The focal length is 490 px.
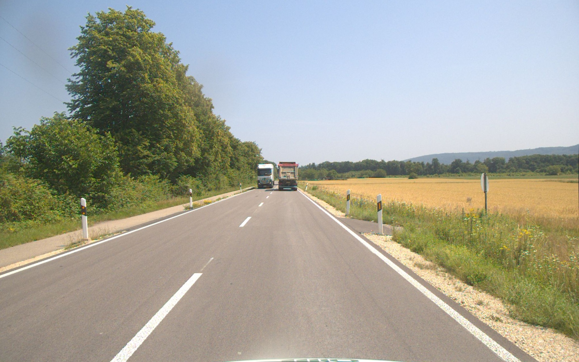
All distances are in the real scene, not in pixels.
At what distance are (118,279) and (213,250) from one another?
2983mm

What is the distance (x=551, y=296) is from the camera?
5878 mm

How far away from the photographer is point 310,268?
8.46 metres

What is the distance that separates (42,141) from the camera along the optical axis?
75.7 ft

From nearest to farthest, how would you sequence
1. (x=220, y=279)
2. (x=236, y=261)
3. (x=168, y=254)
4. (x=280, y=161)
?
(x=220, y=279) → (x=236, y=261) → (x=168, y=254) → (x=280, y=161)

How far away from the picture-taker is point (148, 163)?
4380 cm

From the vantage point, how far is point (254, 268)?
27.6ft

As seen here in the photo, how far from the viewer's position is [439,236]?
43.2 feet

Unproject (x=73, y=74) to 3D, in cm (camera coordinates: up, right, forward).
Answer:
(862, -1924, 4249)

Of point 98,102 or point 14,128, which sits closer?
point 14,128

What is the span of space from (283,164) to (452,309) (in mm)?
57268

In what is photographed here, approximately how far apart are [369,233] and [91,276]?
26.9 feet

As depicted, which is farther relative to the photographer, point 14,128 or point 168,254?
point 14,128

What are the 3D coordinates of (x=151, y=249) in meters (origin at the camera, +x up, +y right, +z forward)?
(-1.55, -3.26, 11.15)

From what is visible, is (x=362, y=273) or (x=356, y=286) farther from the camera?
(x=362, y=273)

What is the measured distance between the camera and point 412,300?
6244mm

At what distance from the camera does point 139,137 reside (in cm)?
4115

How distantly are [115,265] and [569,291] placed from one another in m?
7.44

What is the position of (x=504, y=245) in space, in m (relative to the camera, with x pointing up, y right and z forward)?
(-1.25, 4.09, 9.47)

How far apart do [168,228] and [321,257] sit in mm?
7956

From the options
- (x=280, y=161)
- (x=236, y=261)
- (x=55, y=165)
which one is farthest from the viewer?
(x=280, y=161)

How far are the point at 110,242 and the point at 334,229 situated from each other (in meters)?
6.46

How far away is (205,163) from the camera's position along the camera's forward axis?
63568 mm
